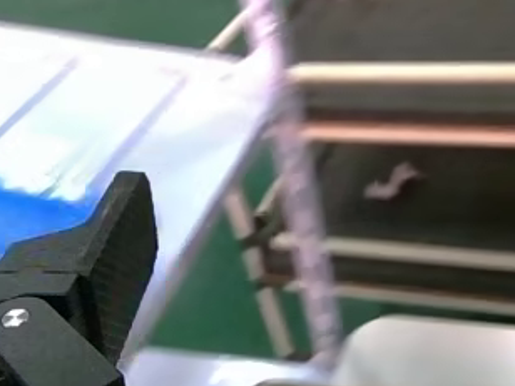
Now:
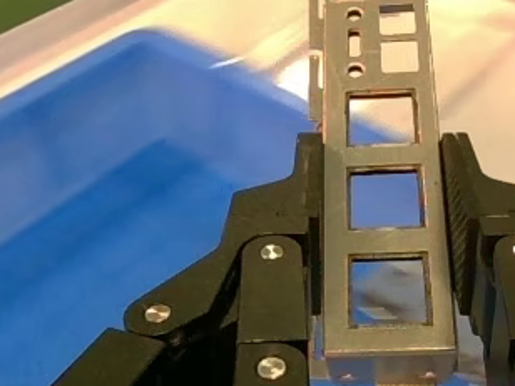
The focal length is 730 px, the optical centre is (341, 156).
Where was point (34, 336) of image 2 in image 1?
out of view
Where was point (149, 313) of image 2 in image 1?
on the gripper
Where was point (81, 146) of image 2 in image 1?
out of view
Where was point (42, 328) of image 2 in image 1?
out of view
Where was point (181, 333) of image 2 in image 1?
on the gripper
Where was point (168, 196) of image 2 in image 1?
out of view
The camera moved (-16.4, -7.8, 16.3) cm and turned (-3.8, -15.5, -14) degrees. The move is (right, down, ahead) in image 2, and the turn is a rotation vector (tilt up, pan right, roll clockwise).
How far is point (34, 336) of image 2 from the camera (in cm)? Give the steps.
Match in image 1: out of view, so can't triangulate
Estimated depth ≈ 34.1 cm
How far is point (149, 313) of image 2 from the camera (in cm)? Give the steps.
Match in image 1: it moves with the camera, so can't triangulate
Estimated depth ≈ 11.0 cm
